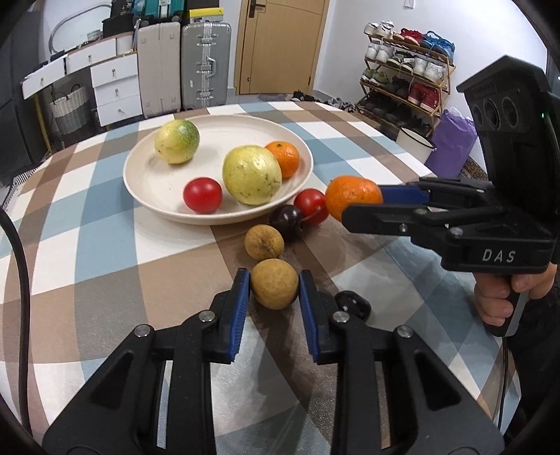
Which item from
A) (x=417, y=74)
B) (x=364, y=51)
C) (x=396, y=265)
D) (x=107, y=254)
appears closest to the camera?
(x=107, y=254)

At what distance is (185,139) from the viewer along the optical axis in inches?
9.32

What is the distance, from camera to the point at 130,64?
3.350ft

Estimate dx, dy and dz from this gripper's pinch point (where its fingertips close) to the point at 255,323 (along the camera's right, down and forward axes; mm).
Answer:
(-14, 44, 21)

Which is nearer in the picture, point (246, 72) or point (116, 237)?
point (116, 237)

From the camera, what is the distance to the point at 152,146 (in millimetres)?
264

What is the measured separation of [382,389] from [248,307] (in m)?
0.132

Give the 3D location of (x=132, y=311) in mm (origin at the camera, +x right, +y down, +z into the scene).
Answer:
(-116, 75, 137)

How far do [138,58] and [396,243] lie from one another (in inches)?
74.02

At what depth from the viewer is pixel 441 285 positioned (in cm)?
19.4

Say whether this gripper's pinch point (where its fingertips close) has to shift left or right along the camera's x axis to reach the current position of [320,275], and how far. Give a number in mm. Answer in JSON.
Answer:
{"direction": "right", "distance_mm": 42}

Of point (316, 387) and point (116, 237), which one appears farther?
point (116, 237)

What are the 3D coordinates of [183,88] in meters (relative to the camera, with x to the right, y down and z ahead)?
(-0.756, -1.098, 1.425)

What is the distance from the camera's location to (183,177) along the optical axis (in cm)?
25.3

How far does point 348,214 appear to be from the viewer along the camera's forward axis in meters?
0.152

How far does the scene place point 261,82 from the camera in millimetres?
2558

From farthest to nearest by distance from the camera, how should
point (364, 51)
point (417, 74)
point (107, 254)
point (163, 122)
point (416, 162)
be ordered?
1. point (364, 51)
2. point (417, 74)
3. point (416, 162)
4. point (163, 122)
5. point (107, 254)

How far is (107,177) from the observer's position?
0.239 m

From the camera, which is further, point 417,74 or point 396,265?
point 417,74

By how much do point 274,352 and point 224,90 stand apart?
200.8 cm

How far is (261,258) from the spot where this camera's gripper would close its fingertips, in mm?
49

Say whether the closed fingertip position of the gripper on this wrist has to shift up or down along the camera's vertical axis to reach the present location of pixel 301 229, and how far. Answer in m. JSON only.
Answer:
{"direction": "up", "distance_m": 0.026}

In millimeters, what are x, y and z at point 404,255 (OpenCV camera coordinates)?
(153, 41, 219)

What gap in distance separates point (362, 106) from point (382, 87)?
320 mm

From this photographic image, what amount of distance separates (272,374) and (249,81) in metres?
3.100

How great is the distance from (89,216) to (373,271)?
332mm

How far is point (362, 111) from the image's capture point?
1.857 metres
